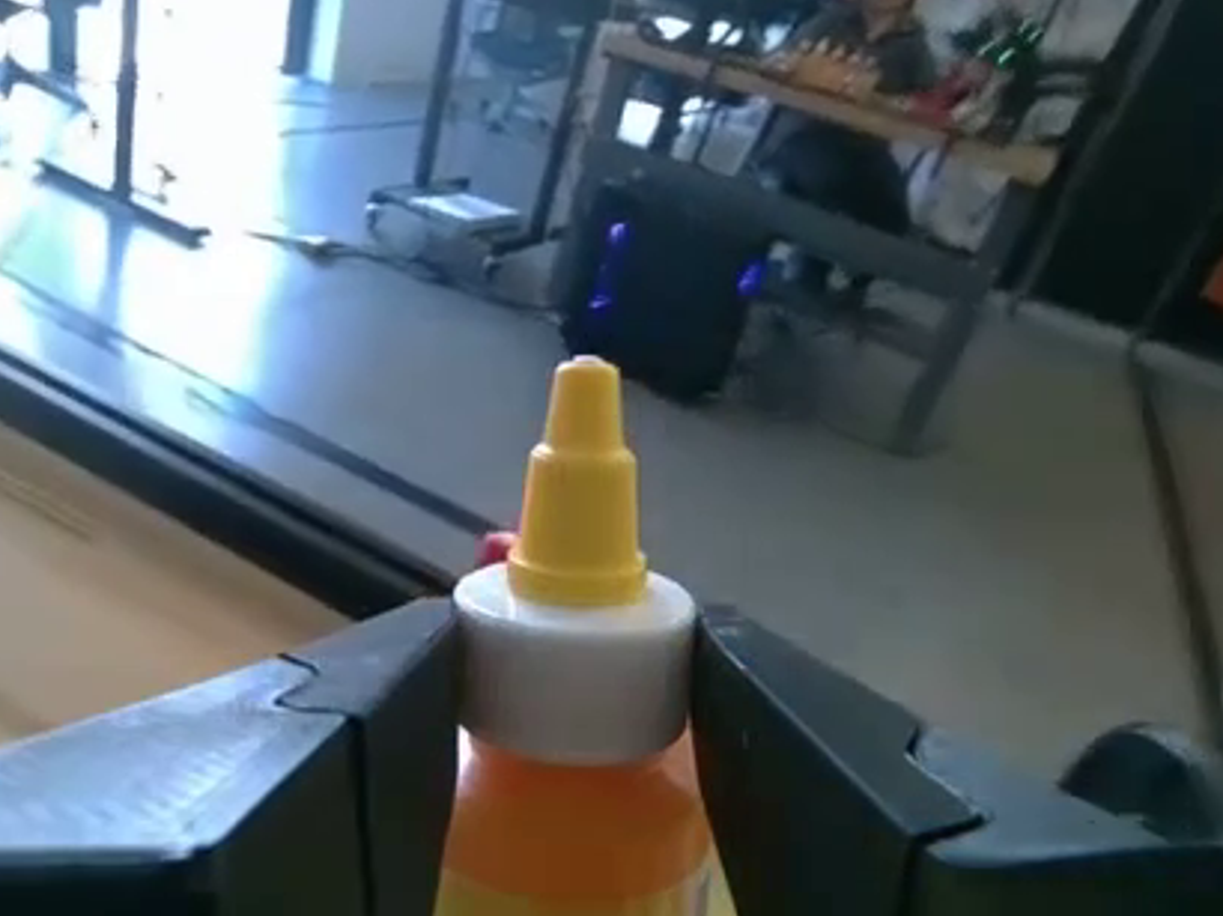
est. length of the yellow cap (cm) ... 2.6
breadth of the yellow cap (cm) ... 1.1
